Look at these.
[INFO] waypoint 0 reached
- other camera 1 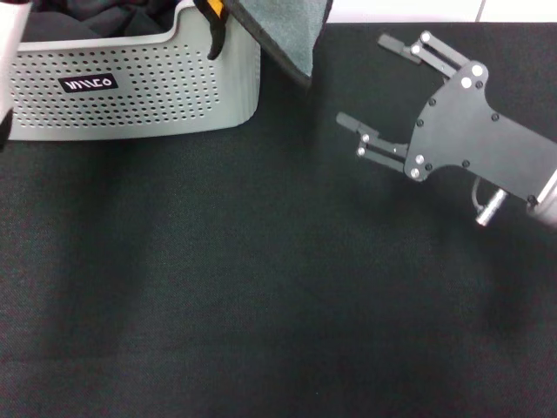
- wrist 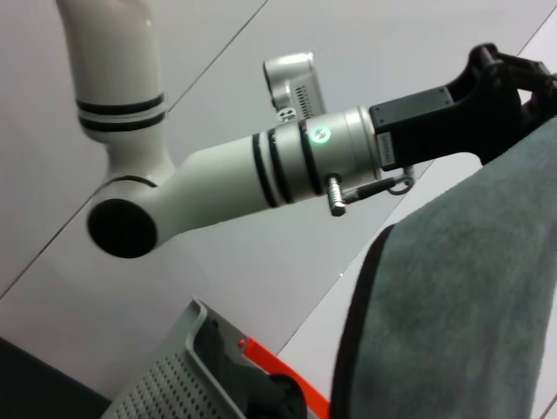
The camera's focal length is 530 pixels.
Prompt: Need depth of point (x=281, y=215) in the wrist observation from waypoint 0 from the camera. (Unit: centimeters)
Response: 82.5 cm

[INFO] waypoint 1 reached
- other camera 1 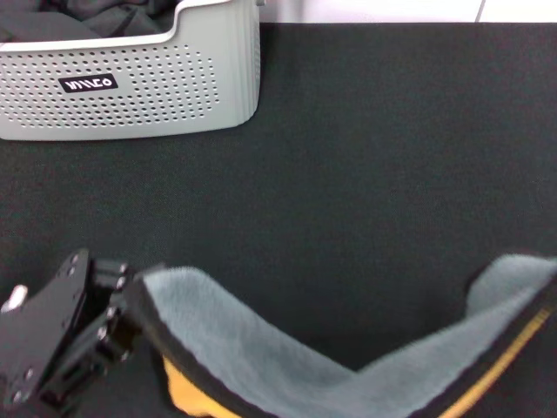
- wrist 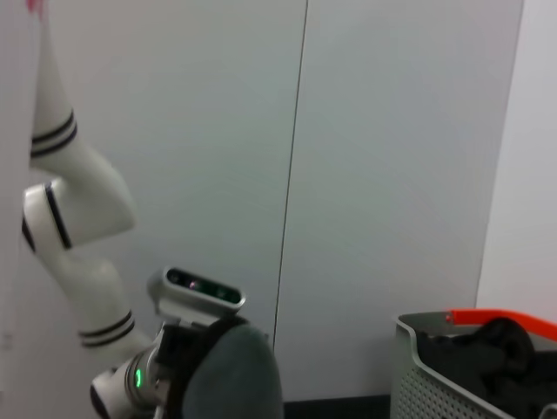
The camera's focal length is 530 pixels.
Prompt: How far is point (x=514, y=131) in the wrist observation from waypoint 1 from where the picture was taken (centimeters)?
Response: 95.0 cm

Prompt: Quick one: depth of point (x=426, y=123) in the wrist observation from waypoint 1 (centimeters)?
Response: 91.6 cm

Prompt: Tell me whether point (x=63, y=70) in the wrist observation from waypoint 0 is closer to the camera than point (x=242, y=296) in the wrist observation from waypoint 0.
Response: yes

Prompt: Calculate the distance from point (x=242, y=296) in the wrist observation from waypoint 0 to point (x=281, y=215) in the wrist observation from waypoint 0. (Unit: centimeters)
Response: 13.9 cm

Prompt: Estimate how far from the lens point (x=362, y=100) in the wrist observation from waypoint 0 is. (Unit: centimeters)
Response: 84.8 cm

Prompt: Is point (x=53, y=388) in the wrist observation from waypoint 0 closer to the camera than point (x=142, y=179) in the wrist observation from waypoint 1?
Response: yes

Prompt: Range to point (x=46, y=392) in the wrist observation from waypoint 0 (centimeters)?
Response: 63.4 cm

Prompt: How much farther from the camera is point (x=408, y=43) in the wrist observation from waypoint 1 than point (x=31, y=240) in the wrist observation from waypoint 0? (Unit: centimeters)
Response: 21.9 cm

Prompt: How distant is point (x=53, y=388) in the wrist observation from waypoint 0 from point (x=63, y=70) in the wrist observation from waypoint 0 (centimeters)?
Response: 38.6 cm

